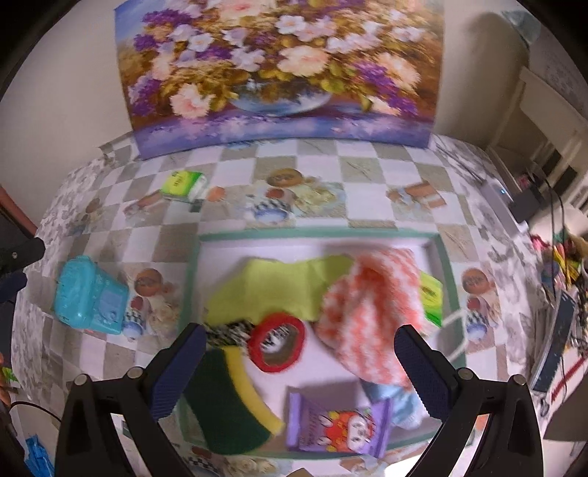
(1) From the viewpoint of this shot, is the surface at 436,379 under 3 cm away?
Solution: Nope
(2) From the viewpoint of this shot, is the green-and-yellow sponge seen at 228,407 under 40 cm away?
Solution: Yep
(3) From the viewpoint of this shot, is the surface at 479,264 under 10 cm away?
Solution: Nope
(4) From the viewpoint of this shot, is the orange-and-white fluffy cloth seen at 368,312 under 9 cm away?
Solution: Nope
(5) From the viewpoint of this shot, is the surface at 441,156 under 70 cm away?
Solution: Yep
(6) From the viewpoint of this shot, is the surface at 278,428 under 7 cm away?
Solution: Nope
